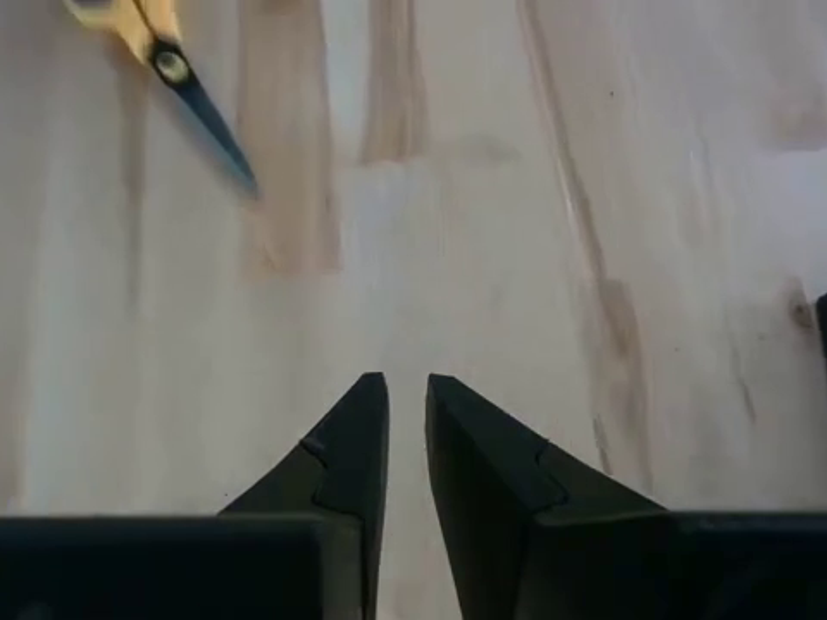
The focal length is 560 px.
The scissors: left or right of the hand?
left
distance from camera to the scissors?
26.7 cm
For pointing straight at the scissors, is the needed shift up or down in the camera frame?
up
